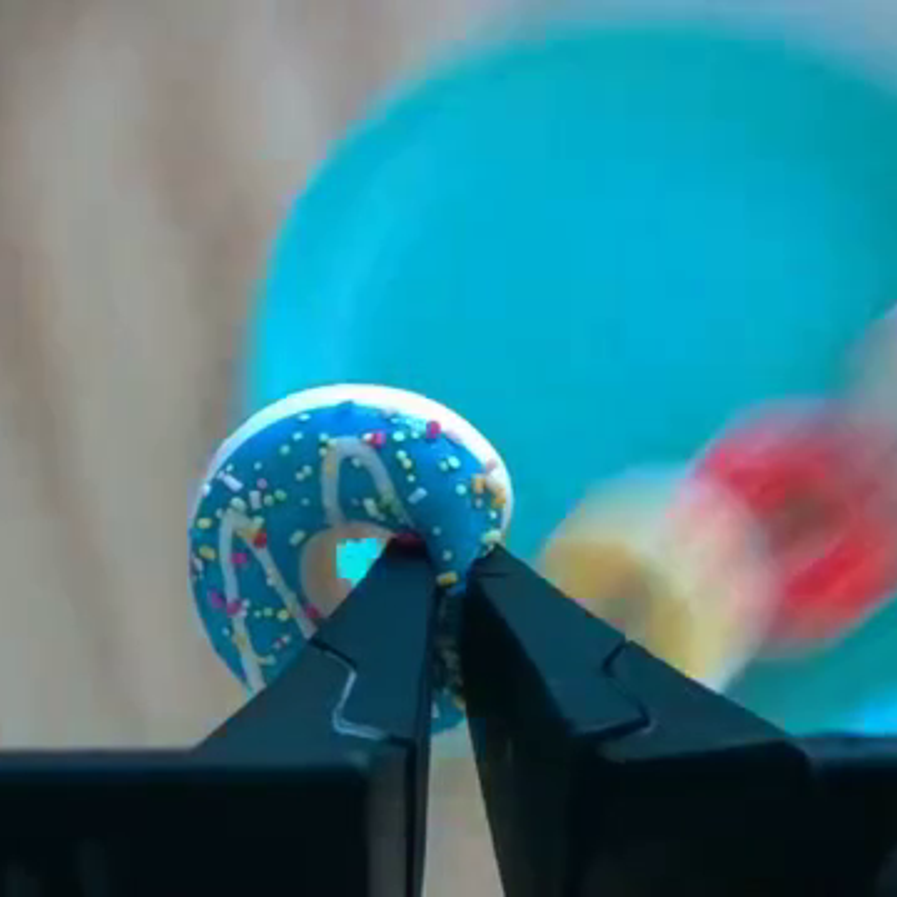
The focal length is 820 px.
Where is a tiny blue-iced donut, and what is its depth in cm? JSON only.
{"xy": [355, 462], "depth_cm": 9.2}
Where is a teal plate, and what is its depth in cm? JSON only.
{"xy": [604, 245], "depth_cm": 21.6}
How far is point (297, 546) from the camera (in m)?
0.098
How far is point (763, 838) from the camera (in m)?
0.039
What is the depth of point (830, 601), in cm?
16.8
